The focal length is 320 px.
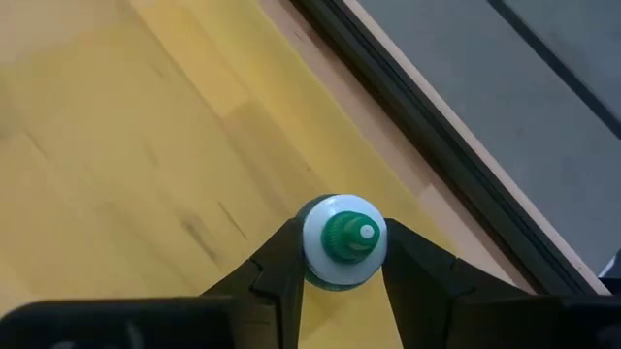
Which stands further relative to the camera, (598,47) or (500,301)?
(598,47)

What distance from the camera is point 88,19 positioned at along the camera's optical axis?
0.651 ft

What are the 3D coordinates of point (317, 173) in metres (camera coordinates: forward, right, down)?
(0.198, 0.004, -0.002)

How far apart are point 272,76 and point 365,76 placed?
63 millimetres

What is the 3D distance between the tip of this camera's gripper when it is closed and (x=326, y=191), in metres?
0.087

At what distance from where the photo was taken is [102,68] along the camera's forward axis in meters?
0.192

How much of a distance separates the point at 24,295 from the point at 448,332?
199mm

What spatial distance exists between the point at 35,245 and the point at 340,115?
0.187 metres

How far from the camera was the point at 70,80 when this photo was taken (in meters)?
0.187

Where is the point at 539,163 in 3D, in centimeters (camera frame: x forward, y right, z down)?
(118.1, 86.4, -4.8)

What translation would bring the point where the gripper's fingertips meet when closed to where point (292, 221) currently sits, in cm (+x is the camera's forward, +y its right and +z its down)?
(-0.6, -1.7, -0.4)

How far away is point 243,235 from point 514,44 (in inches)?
62.54

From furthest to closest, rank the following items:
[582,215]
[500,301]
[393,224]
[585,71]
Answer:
1. [585,71]
2. [582,215]
3. [393,224]
4. [500,301]

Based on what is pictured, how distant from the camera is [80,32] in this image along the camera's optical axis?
7.69 inches

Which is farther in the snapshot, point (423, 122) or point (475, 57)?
point (475, 57)

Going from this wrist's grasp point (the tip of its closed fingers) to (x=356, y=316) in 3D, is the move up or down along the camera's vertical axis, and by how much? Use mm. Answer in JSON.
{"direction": "down", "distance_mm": 63}

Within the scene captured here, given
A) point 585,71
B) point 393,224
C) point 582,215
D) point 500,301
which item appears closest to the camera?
point 500,301

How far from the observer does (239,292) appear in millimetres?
60

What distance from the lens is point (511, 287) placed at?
2.38 inches

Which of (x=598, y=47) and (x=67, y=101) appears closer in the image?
(x=67, y=101)

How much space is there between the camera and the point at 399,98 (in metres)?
0.205

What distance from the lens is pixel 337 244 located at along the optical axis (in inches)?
3.41

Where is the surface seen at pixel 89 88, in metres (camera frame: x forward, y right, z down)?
(0.188, -0.133, -0.053)

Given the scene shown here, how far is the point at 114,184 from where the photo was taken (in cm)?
17.7

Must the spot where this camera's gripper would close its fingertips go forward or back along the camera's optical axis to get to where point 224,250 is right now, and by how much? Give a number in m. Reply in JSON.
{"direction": "forward", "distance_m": 0.069}

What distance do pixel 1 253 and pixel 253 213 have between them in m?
0.129

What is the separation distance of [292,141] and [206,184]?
2.32 inches
